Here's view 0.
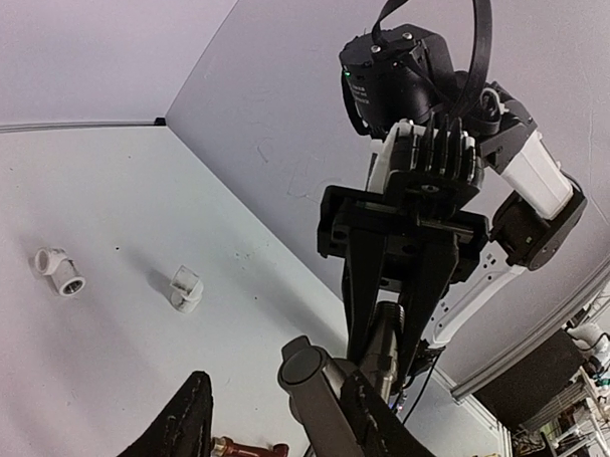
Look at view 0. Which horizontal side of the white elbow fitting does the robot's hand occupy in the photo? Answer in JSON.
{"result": "right"}
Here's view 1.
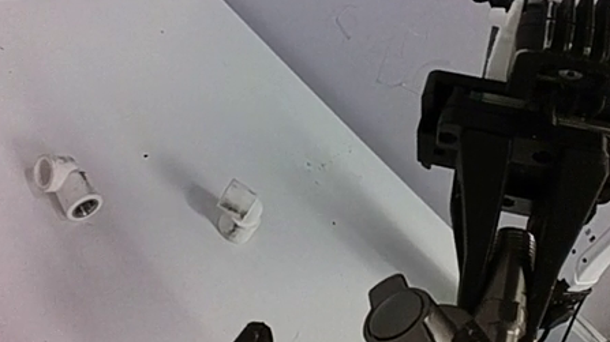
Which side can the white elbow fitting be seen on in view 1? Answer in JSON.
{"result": "left"}
